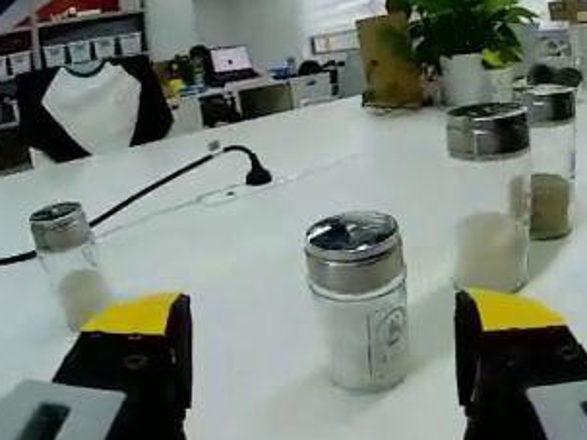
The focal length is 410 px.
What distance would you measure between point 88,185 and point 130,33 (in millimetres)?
4547

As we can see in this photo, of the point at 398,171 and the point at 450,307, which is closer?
the point at 450,307

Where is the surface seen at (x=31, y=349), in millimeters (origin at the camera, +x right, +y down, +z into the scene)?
(-190, 108, 246)

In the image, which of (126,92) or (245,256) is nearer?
(245,256)

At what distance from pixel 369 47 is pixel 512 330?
3.468 feet

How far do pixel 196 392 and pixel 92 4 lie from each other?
17.655 feet

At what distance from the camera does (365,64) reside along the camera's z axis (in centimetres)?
104.3

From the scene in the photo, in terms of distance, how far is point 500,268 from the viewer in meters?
0.234

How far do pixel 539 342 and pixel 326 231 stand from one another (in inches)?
4.58

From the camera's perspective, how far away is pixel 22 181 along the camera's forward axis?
2.557 feet

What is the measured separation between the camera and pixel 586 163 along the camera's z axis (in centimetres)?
41.2

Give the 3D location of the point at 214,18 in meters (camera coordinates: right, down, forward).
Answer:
(-1.148, -2.707, 5.022)

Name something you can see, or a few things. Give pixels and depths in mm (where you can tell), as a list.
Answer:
- bottle [359, 301]: 174 mm
- black cable [154, 187]
- small jar [66, 260]: 252 mm

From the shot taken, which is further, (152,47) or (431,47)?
(152,47)

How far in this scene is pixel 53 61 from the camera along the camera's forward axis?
3.913m

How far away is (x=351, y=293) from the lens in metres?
0.173

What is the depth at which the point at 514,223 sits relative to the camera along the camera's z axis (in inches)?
8.75

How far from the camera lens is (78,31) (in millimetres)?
4044
